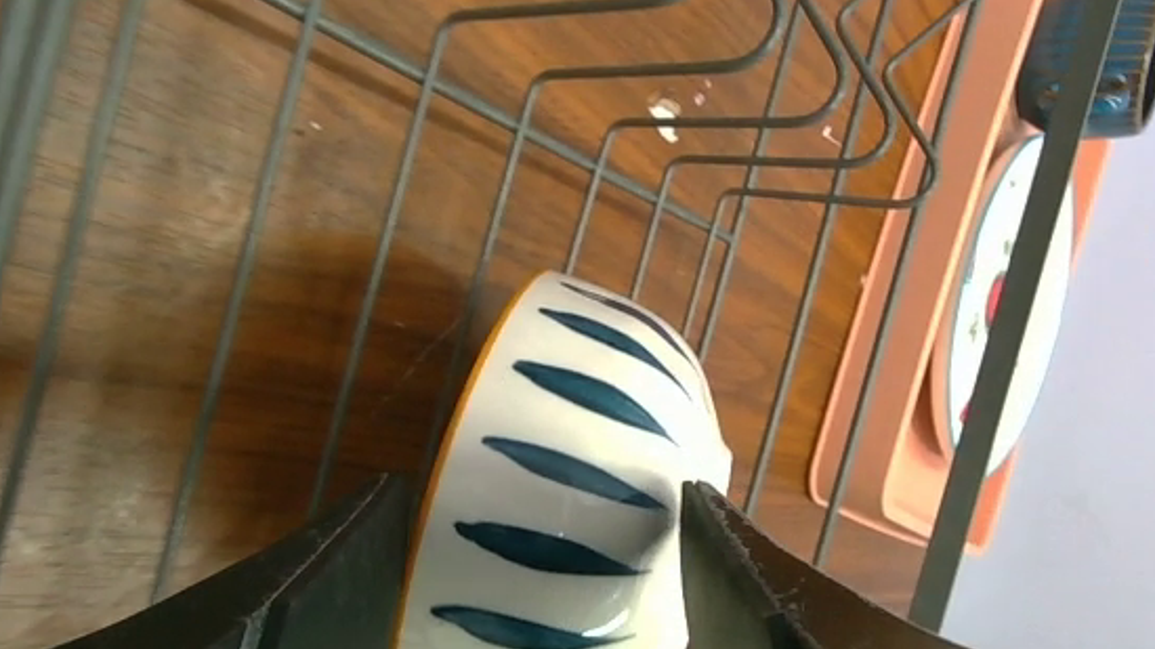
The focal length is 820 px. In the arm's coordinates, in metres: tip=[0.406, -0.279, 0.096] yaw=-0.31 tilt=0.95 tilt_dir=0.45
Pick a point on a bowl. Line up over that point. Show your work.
Bowl: pixel (551, 528)
Going straight down, the gripper lands at: (541, 501)
Error right in the picture ≈ -0.005 m
Error up in the picture ≈ -0.001 m
Picture right, in the arm's axes = (cos(yaw), sin(yaw)) = (cos(-0.31), sin(-0.31)) = (0.952, -0.305)
Picture up, in the arm's axes = (-sin(yaw), cos(yaw)) = (0.305, 0.952)
Move = error right × picture right + error up × picture up = -0.005 × (0.952, -0.305) + (-0.001) × (0.305, 0.952) = (-0.005, 0.001) m
New position = tip + move = (0.406, -0.279) + (-0.005, 0.001) = (0.401, -0.278) m
Distance to move = √((-0.005)² + 0.001²) = 0.005 m
Lined up already (within 0.02 m)? 0.005 < 0.02, so yes
